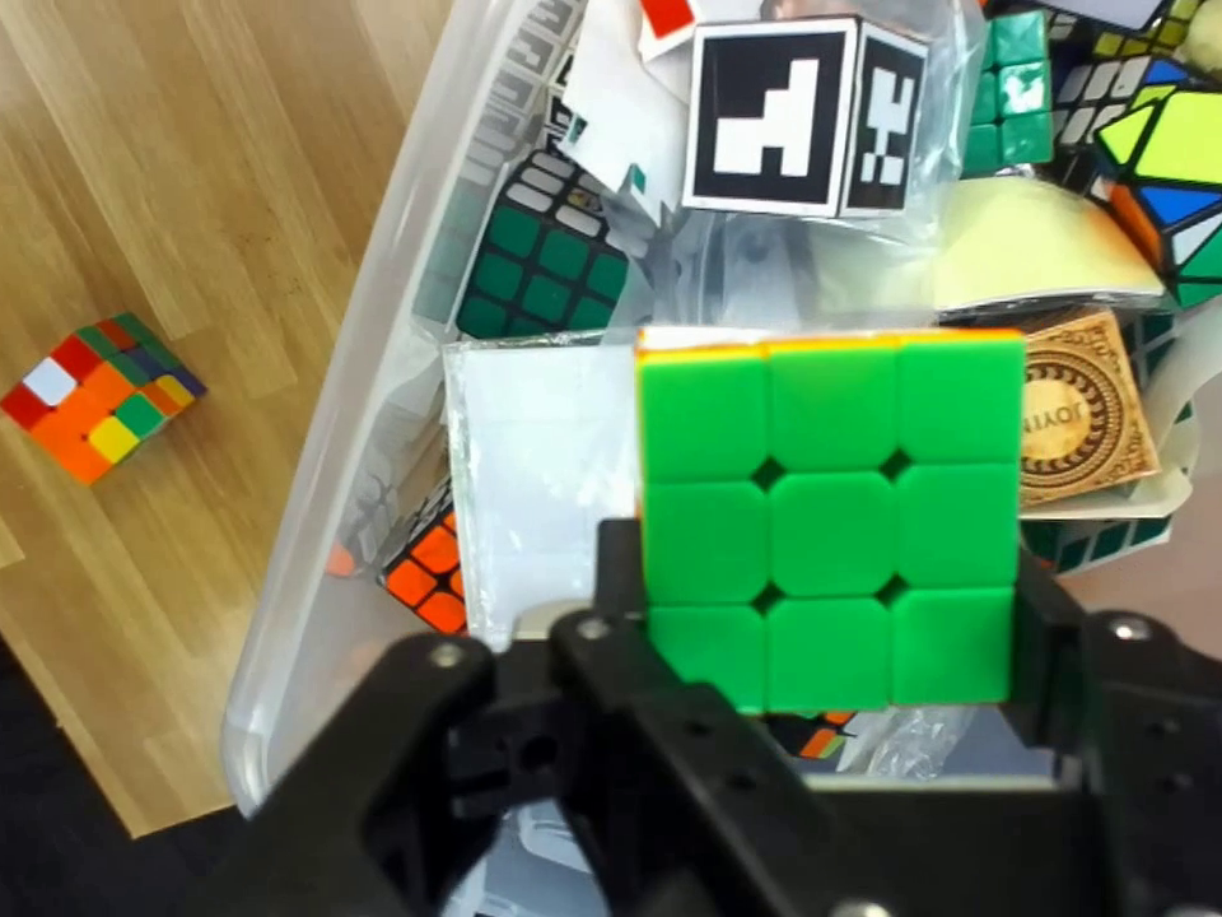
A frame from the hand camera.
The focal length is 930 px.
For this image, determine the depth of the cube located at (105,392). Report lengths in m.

0.435 meters

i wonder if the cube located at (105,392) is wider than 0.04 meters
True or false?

True

